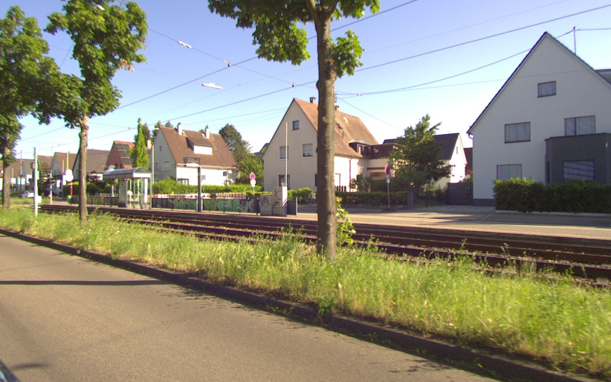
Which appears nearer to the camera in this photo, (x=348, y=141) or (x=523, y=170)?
(x=523, y=170)

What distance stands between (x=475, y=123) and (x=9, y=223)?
93.2ft

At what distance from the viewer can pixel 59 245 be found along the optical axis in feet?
32.8

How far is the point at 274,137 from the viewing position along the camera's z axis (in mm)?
41996

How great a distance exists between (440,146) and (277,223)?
21.7m

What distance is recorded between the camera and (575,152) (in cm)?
2336

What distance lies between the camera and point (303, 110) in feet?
133

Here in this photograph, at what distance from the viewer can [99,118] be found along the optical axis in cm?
1401

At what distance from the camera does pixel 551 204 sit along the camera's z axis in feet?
67.4

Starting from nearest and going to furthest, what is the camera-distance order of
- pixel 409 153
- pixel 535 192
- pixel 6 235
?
pixel 6 235 → pixel 535 192 → pixel 409 153

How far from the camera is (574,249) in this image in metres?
9.40

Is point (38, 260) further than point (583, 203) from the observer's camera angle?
No

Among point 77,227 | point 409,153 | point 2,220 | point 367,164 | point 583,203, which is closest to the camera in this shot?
point 77,227

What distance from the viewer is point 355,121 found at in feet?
165

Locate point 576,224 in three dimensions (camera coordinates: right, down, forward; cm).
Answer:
(1192, 143, 1692)

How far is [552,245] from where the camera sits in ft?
33.4

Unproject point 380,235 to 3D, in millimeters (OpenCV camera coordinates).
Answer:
(2523, 1437, 12847)

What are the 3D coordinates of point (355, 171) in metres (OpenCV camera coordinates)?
(5.43, -2.04, 41.32)

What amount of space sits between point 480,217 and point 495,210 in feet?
21.3

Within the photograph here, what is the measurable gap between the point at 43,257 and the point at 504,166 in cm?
2739

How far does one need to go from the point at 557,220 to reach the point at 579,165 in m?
7.50

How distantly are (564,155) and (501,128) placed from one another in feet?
15.2

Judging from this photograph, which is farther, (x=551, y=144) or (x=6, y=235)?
(x=551, y=144)
